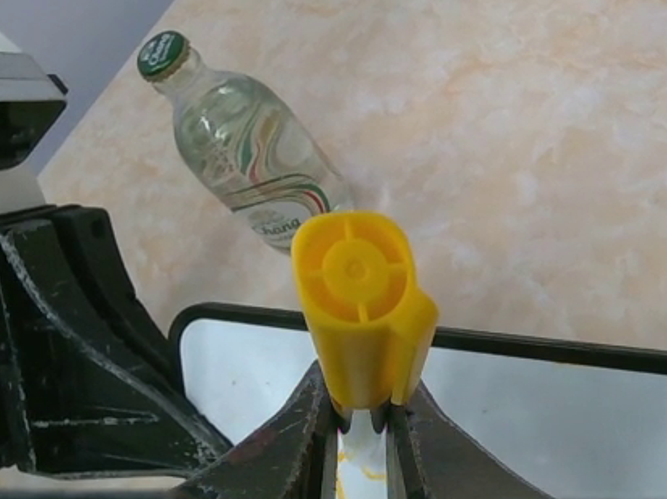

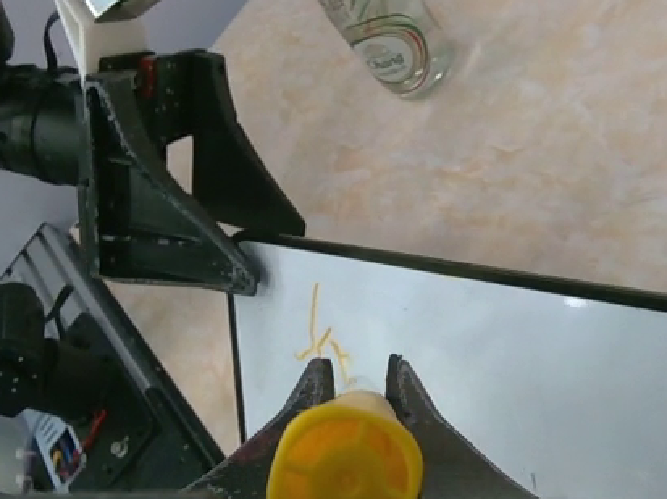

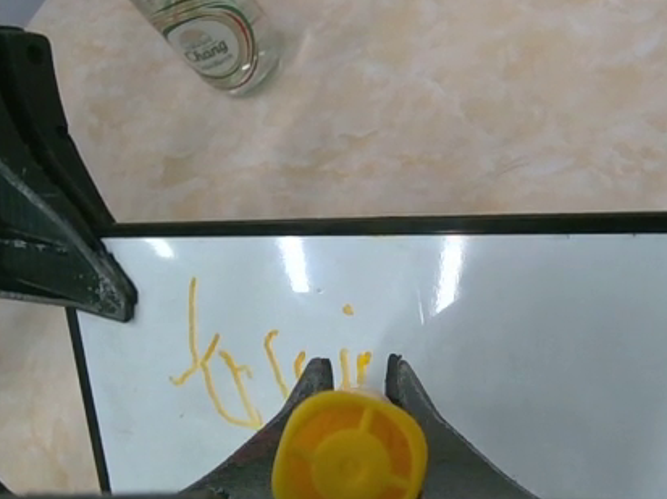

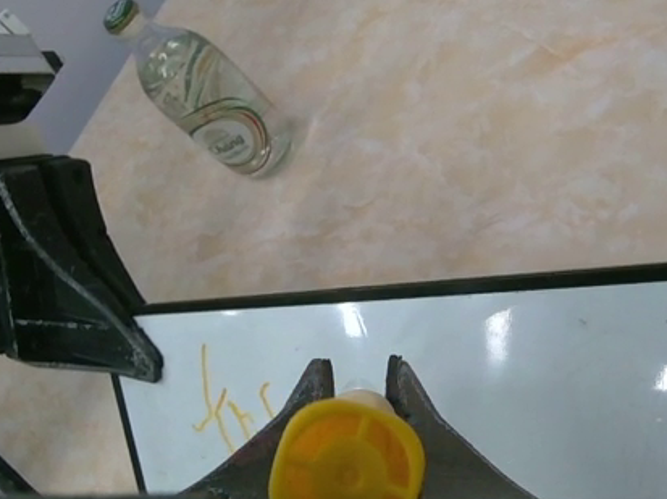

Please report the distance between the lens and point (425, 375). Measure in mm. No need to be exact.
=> Roughly 237 mm.
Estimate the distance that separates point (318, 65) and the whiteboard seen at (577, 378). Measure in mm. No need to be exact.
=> Roughly 450 mm.
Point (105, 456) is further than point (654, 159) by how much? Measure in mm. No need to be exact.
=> Roughly 138 mm.
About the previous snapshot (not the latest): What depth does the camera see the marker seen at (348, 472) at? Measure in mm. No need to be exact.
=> Roughly 76 mm.
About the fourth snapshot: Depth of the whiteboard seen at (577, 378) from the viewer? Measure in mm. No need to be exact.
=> Roughly 204 mm.
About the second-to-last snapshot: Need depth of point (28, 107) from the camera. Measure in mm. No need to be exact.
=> Roughly 268 mm.
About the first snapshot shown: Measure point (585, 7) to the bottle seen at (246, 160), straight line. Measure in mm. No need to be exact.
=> Roughly 262 mm.
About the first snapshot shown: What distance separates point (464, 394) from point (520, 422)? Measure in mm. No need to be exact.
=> Roughly 19 mm.
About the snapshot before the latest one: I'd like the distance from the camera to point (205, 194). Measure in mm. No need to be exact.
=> Roughly 461 mm.
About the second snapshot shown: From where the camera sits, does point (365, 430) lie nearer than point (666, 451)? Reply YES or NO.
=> YES.
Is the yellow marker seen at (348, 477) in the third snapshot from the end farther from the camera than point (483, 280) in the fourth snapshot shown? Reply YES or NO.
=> NO.
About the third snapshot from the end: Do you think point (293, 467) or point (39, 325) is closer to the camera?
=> Point (293, 467).
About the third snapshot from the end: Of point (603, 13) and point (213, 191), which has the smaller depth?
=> Point (213, 191).
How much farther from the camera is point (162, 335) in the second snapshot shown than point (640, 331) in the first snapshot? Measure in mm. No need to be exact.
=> 278 mm.
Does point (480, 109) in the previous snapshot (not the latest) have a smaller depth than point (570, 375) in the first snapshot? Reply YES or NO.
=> NO.
